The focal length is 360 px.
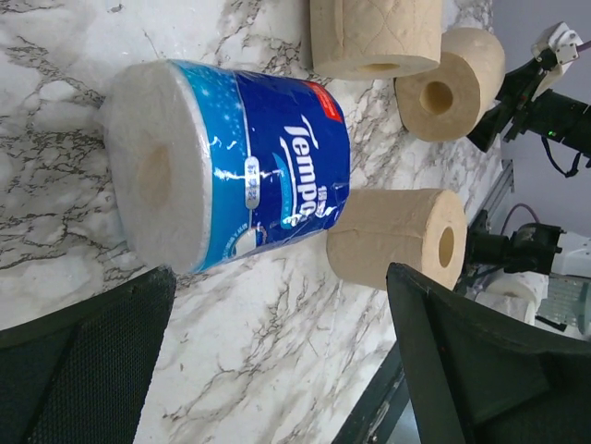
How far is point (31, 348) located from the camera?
0.069 meters

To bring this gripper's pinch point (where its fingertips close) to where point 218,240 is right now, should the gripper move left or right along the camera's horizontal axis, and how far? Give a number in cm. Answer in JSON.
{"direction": "left", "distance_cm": 3.0}

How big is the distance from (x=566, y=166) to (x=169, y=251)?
0.944 metres

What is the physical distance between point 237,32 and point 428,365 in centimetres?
27.0

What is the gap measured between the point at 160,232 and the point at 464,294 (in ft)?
2.296

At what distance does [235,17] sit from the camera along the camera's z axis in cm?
27.5

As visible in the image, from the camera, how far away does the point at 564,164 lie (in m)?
0.820

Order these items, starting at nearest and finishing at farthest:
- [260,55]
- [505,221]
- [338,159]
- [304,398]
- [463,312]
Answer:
[463,312]
[338,159]
[260,55]
[304,398]
[505,221]

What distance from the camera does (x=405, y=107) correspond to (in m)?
0.464

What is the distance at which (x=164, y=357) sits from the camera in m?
0.259

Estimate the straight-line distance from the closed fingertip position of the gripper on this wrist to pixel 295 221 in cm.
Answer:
5.3

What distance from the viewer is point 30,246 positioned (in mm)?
194

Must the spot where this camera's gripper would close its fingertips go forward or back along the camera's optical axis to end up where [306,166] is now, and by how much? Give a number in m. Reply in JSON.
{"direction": "forward", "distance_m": 0.042}

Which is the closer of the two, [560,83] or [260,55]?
[260,55]

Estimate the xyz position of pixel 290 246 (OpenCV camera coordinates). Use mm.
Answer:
(-8, 19, 345)

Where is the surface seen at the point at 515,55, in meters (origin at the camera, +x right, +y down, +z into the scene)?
(0.453, -0.358, 0.747)

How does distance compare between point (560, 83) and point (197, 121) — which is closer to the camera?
point (197, 121)

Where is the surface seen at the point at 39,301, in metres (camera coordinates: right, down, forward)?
(-0.145, 0.041, 0.199)

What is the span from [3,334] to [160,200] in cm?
10.6

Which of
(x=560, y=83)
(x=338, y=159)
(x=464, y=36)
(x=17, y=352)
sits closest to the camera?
(x=17, y=352)

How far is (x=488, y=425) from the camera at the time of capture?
7.4 centimetres

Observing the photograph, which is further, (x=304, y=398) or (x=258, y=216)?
(x=304, y=398)

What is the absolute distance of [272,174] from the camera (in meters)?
0.174

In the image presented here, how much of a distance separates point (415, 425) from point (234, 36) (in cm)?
63.9

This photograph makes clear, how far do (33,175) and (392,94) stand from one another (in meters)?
0.397

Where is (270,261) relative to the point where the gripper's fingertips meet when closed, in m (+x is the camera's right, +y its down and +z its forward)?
(-0.019, 0.013, 0.178)

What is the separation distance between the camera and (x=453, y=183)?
64.1cm
